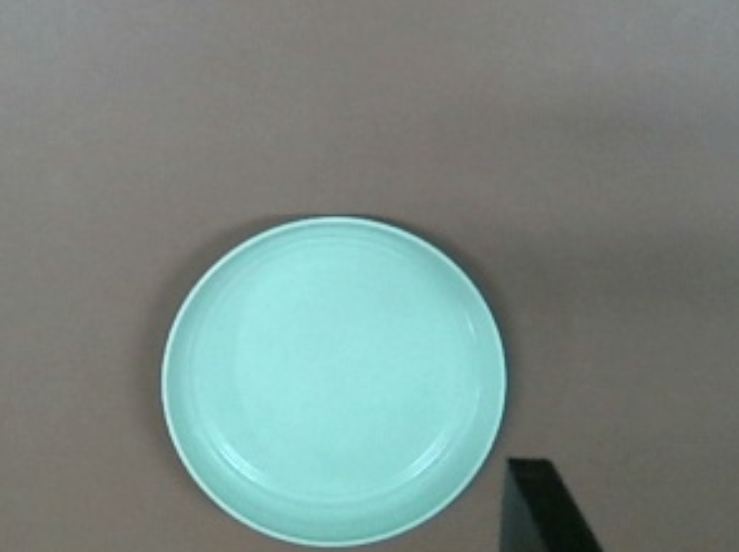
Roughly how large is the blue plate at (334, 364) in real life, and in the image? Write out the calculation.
True size ≈ 19.9 cm
Edge pixels: (215, 500), (452, 263)
Size in pixels = sqrt((452 - 215)^2 + (500 - 263)^2) = 335 px
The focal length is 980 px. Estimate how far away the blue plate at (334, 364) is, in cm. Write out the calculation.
Distance = focal length * true size / size in pixels = 980 * 19.9 / 335 = 58.2 cm
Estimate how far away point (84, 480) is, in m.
0.600
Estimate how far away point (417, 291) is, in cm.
58.3
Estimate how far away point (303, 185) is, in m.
0.582
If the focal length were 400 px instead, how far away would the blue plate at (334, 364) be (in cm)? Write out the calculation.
Distance = focal length * true size / size in pixels = 400 * 19.9 / 335 = 23.8 cm
